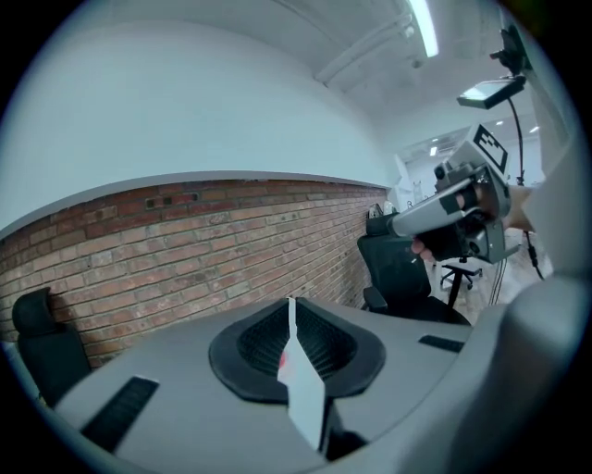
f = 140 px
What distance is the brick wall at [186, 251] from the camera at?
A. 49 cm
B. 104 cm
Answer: A.
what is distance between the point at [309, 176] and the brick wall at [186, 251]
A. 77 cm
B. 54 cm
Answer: A.
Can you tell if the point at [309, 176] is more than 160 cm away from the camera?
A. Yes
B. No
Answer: B.
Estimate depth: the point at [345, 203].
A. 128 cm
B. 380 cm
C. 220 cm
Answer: A.
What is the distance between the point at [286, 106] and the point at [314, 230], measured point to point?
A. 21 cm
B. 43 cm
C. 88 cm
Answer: C.
